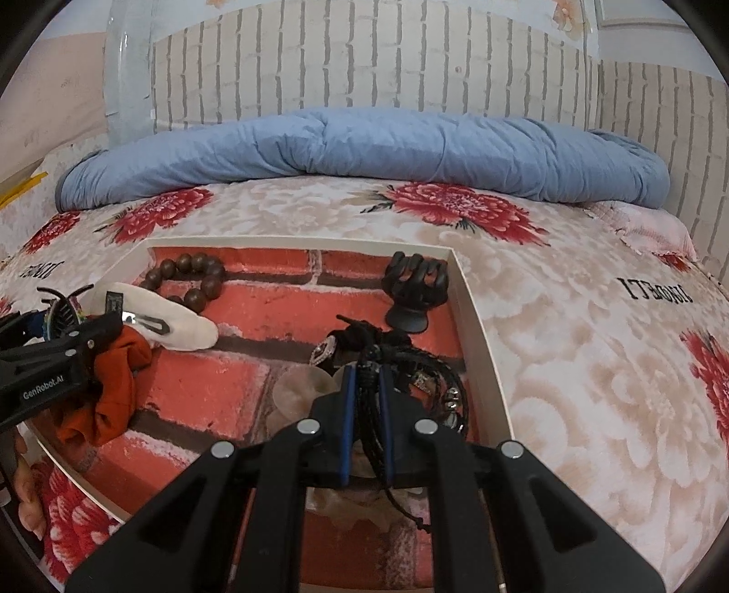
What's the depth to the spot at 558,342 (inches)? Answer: about 7.1in
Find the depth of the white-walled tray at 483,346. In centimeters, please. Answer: about 15.2cm
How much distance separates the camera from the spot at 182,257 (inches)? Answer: about 9.5in
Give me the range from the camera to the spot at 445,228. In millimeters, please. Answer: about 323mm
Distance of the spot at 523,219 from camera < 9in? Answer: no
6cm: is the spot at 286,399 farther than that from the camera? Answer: yes
